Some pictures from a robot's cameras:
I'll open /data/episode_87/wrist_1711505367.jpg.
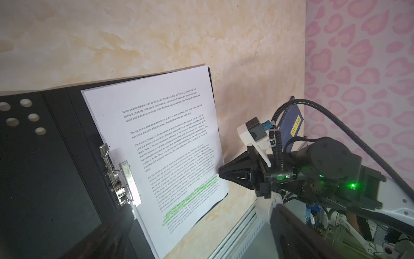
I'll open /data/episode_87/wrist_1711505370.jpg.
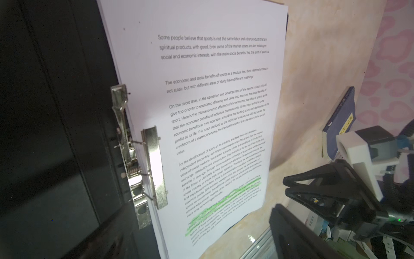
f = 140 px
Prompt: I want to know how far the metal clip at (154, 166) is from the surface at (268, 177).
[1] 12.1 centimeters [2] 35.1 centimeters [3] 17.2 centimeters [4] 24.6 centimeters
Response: [4] 24.6 centimeters

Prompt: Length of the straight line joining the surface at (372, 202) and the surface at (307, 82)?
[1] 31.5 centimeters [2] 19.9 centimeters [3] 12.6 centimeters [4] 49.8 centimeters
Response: [2] 19.9 centimeters

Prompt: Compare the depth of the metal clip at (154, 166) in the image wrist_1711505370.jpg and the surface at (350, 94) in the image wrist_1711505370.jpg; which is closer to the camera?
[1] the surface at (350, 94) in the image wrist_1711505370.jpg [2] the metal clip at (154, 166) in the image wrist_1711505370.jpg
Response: [2] the metal clip at (154, 166) in the image wrist_1711505370.jpg

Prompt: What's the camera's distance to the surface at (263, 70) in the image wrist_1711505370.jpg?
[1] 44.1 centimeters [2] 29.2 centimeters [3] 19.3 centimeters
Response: [3] 19.3 centimeters

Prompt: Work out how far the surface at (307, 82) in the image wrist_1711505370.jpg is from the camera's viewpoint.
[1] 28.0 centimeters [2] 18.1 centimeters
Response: [1] 28.0 centimeters

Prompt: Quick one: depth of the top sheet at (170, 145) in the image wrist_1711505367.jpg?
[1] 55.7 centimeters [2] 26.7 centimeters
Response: [2] 26.7 centimeters

